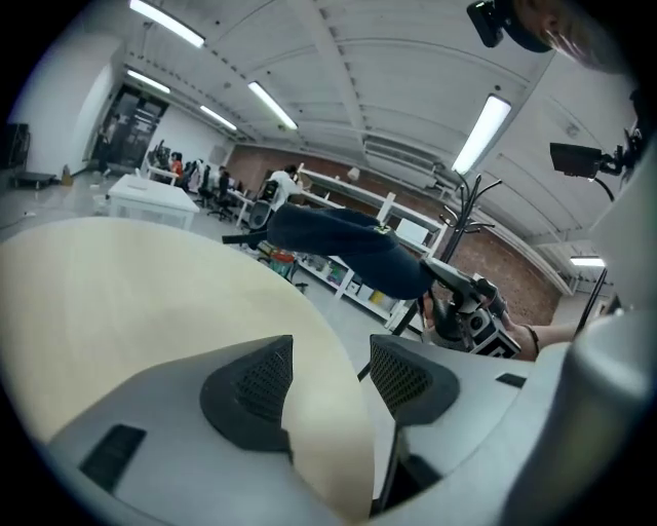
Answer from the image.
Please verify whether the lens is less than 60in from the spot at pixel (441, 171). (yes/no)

no

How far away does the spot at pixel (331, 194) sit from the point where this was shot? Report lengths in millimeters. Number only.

3360

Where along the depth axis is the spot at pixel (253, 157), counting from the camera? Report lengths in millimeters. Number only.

4296

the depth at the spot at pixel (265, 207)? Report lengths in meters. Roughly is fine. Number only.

2.10

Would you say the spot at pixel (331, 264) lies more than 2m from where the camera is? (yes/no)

yes

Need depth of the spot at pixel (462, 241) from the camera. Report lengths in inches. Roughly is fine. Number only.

97

